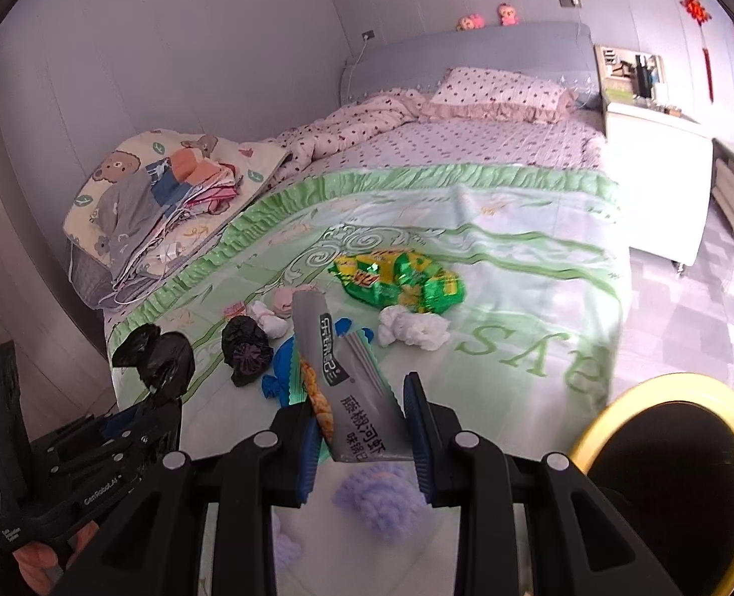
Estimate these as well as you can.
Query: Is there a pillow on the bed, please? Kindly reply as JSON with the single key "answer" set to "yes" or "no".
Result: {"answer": "yes"}
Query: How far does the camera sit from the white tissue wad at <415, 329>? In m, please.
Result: ~0.318m
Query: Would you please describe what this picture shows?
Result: A black gripper holds a snack wrapper over a bed scattered with crumpled items, with folded clothes, a pillow and a white cabinet further back and a yellow-rimmed dark container at the lower right.
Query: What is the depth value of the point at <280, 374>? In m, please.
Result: ~0.335m
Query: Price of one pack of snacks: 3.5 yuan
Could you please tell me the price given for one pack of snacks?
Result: The price given for one pack of snacks is 3.5 yuan.
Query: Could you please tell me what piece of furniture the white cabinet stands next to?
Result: The white cabinet stands next to the bed.
